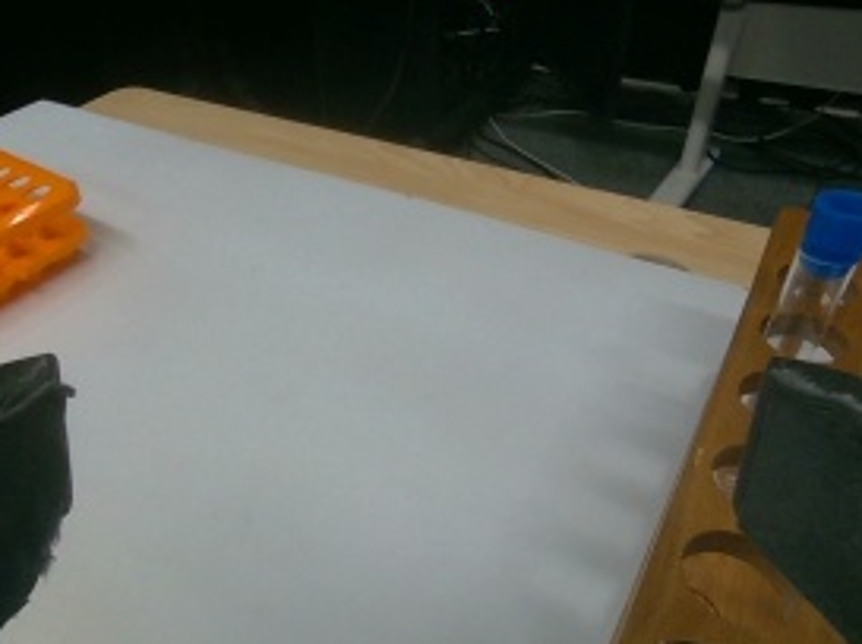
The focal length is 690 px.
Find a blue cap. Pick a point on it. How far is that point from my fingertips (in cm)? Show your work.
Where the fingertips would meet: at (384, 383), depth ~ 11.2 cm
Blue cap: at (850, 213), depth ~ 17.3 cm
Forward = object depth - fingertip depth = 17.3 - 11.2 = 6.1 cm
Right of the fingertips ~ 12.3 cm
Down from the fingertips ~ -4.0 cm
Straight-line distance = sqrt(forward**2 + right**2 + down**2) = sqrt(6.1**2 + 12.3**2 + (-4.0)**2) = 14.3 cm
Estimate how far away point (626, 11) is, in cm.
144.7
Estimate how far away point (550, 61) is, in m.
1.928
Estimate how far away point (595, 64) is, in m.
1.631
